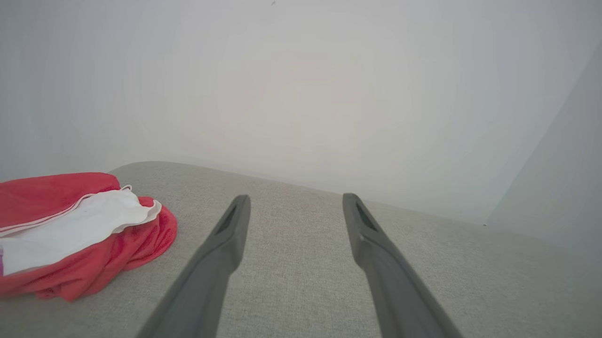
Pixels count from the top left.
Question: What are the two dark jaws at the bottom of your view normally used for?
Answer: They are normally used for grasping and holding objects.

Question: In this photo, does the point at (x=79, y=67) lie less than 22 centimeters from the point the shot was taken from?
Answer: no

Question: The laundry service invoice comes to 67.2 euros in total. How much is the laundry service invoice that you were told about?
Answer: The laundry service invoice is 67.2 euros.

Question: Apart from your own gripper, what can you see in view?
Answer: Red and white fabric, a grey surface, pale walls

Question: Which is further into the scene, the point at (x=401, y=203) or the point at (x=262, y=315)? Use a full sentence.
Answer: Of the point at (x=401, y=203) and the point at (x=262, y=315), the one sitting further away is the point at (x=401, y=203).

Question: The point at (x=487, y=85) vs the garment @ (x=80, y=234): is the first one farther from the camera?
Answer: yes

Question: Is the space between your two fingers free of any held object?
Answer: Yes, it's empty

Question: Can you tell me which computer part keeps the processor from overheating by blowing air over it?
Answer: The cooling fan

